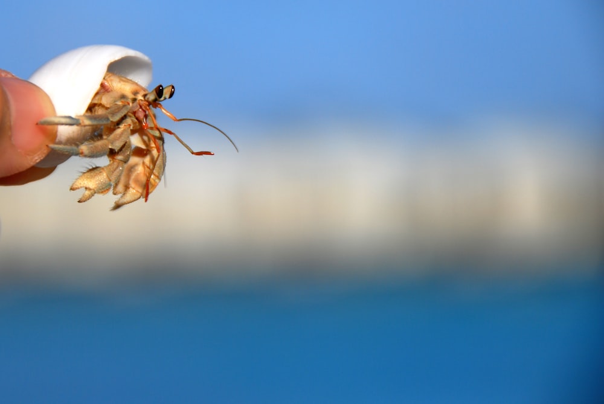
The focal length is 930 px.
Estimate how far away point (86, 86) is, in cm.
15.6
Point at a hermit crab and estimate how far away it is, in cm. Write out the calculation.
Pixel: (109, 119)
Endpoints: (75, 51), (147, 197)
Apparent size = √((147 − 75)² + (197 − 51)²) = 163 px
Physical size ≈ 2.9 cm
Depth = focal length × physical size / apparent size = 930 × 2.9 / 163 = 16.5 cm
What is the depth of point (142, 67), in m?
0.179
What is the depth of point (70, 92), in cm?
15.4
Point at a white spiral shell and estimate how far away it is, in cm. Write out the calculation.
Pixel: (84, 83)
Endpoints: (37, 164), (123, 47)
Apparent size = √((123 − 37)² + (164 − 47)²) = 145 px
Physical size ≈ 2.5 cm
Depth = focal length × physical size / apparent size = 930 × 2.5 / 145 = 16.0 cm
